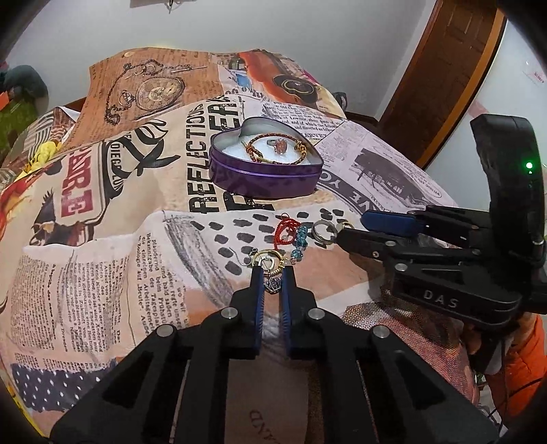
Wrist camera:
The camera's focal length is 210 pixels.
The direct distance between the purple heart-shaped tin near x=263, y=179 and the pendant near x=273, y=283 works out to 82 millimeters.
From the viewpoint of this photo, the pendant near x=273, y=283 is 124 millimeters away.
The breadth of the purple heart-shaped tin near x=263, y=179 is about 97 millimeters.
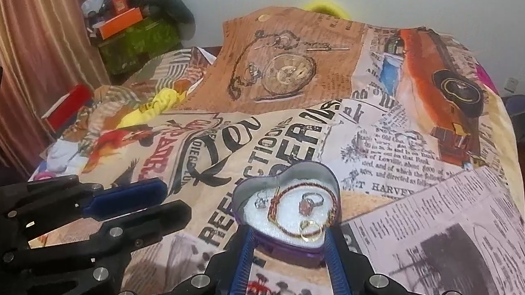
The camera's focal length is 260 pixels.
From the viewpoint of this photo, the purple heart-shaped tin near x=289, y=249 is 197 millimeters away.
